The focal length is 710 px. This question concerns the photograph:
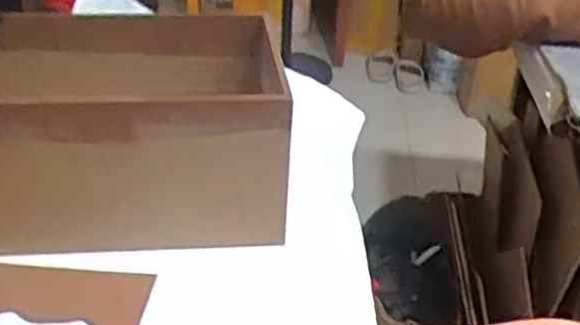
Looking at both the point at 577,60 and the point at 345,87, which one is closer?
the point at 577,60

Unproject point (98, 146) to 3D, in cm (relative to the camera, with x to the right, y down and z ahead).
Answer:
(-13.0, -1.1, 47.8)

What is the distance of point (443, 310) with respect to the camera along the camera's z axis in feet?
4.466

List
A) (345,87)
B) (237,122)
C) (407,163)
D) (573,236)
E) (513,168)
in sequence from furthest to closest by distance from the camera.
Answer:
(345,87) > (407,163) > (513,168) > (573,236) > (237,122)

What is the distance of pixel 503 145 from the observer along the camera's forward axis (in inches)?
50.10

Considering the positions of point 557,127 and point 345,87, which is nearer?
point 557,127

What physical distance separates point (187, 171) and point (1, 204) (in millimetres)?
133

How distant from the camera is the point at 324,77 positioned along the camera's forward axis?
2383 millimetres

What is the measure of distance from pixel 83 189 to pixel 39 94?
7.94 inches

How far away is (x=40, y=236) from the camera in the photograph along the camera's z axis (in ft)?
1.685

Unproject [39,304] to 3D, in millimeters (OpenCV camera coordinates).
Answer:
(-180, 102, 503)

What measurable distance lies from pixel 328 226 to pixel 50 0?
97.5cm

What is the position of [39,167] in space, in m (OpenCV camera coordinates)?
(-0.171, 0.003, 0.481)

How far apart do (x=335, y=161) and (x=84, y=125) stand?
1.209 ft

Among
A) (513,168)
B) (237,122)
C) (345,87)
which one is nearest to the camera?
(237,122)

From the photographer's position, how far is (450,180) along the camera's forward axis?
6.962ft

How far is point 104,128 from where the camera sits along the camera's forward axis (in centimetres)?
47.3

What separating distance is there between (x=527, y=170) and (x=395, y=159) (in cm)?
79.3

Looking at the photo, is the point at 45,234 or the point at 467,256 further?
the point at 467,256

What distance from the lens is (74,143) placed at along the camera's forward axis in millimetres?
474

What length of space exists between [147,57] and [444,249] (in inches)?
34.25

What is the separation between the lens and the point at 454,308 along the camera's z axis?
54.11 inches

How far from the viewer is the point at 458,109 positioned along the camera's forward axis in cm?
219.6
